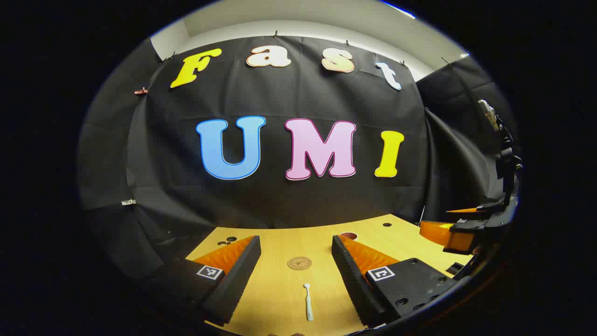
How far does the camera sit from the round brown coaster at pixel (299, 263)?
437 millimetres
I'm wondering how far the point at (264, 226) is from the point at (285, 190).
256 millimetres
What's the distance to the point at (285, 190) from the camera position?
708 millimetres
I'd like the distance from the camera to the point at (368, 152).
723 millimetres
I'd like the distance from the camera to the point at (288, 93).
639 millimetres
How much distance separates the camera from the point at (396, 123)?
709 millimetres
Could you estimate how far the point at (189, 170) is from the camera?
588 millimetres
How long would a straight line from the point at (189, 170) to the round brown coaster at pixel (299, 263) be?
670 millimetres
